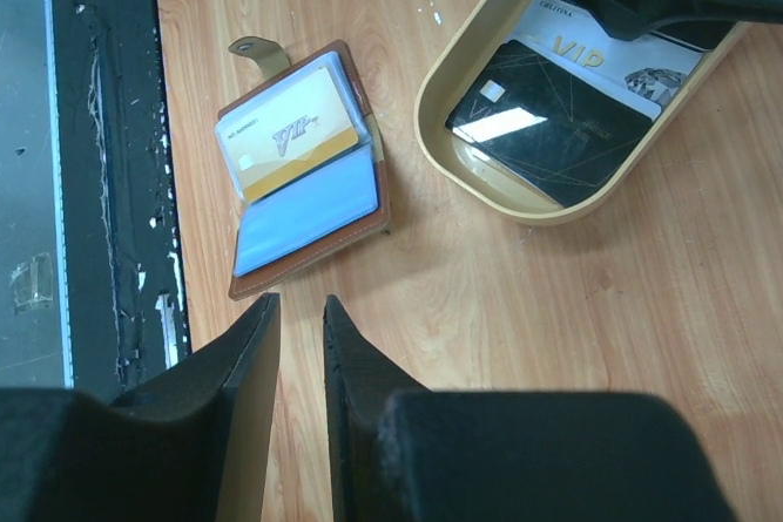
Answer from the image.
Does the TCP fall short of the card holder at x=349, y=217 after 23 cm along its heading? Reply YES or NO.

NO

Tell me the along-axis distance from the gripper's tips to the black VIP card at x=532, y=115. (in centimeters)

The black VIP card at x=532, y=115 lies ahead of the gripper tips, along the gripper axis, by 13.6 cm.

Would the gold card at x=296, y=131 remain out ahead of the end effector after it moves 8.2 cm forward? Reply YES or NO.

YES

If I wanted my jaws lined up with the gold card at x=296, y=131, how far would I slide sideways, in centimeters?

The sideways correction needed to align the end effector with the gold card at x=296, y=131 is 0.8 cm to the left.

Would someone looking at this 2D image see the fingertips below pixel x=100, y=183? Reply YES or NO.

YES.

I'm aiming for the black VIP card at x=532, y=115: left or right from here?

Relative to my fingers, the black VIP card at x=532, y=115 is on my right.

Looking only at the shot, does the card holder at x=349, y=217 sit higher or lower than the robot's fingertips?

In the shot, the card holder at x=349, y=217 appears higher than the robot's fingertips.

